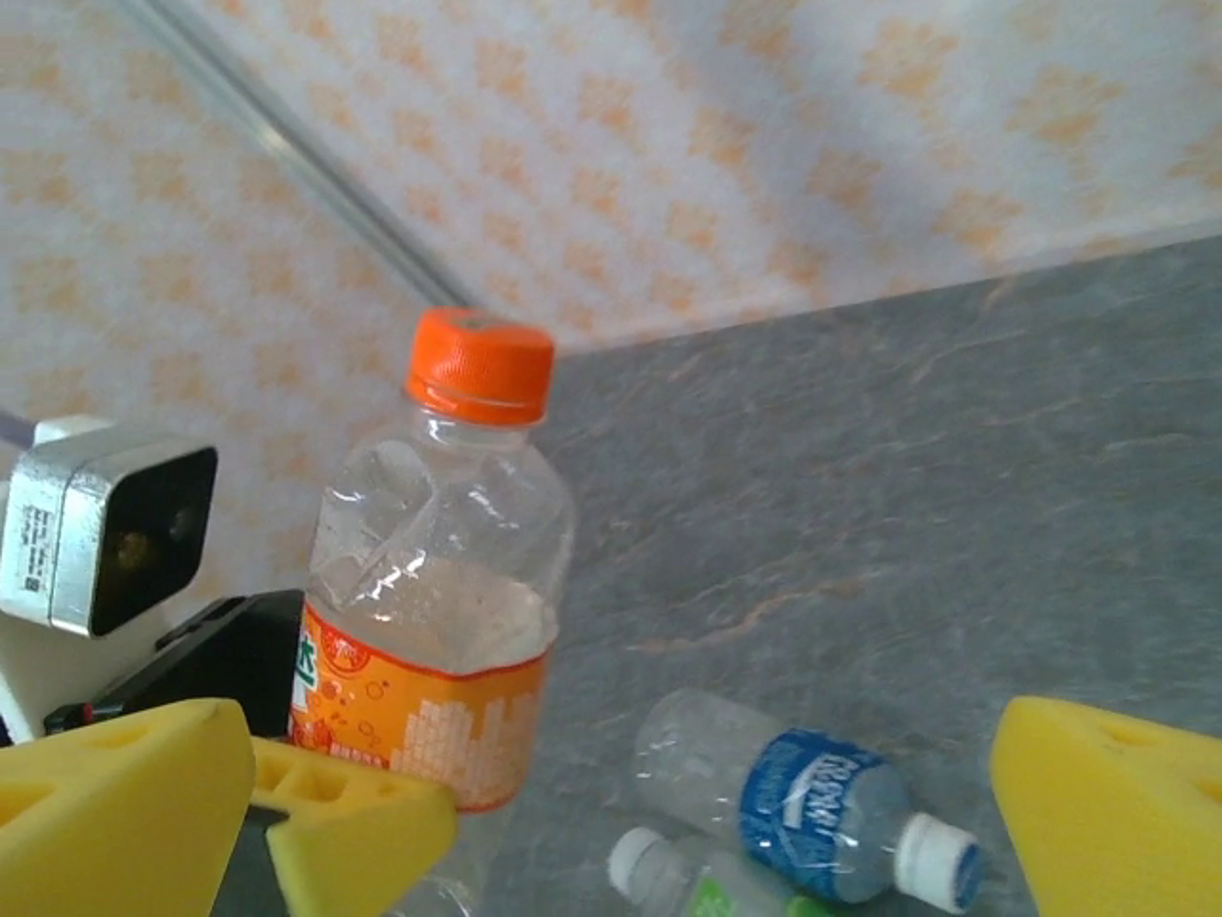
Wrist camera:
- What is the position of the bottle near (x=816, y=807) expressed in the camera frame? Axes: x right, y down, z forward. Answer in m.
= (0.083, 0.149, 0.311)
